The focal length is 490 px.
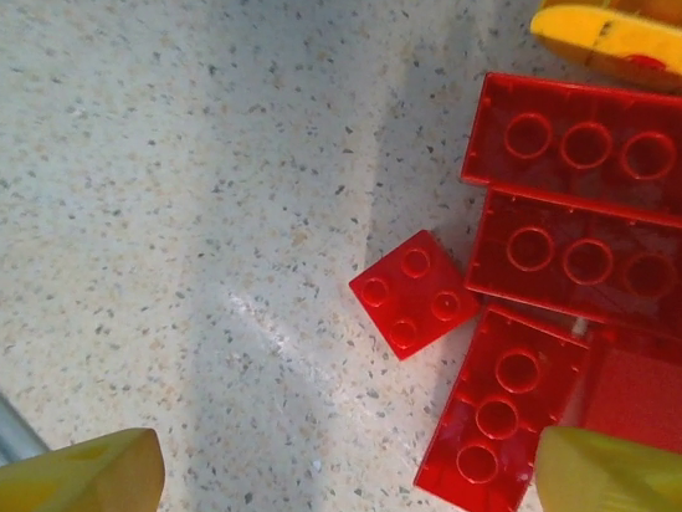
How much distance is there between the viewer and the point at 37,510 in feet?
0.200

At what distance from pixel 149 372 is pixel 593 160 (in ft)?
0.620

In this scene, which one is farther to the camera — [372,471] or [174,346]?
[174,346]

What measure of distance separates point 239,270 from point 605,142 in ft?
0.443

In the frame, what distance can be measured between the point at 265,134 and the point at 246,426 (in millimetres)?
118

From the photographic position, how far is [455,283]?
0.151 m

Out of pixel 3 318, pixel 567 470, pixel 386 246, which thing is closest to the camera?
pixel 567 470

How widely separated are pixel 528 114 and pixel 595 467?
0.334 ft

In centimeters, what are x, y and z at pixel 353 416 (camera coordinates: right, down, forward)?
(0.5, 6.1, 18.4)

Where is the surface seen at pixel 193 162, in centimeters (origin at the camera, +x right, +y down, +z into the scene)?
(-6.1, -3.8, 20.1)

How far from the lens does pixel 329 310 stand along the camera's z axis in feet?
0.607

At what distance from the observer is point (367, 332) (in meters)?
0.181

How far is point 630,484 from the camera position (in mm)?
66

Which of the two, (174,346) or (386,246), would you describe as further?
(174,346)

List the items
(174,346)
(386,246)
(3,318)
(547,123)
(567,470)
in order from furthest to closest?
1. (3,318)
2. (174,346)
3. (386,246)
4. (547,123)
5. (567,470)

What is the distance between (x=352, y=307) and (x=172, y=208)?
0.288ft

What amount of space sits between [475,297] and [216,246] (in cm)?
10.6

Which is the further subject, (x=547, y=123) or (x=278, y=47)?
(x=278, y=47)

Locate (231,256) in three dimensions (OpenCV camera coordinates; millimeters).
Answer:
(-44, 0, 197)

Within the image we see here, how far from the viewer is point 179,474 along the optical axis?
8.22 inches

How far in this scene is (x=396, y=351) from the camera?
0.517 feet

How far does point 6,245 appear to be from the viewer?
9.24 inches

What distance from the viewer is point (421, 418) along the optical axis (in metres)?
0.176
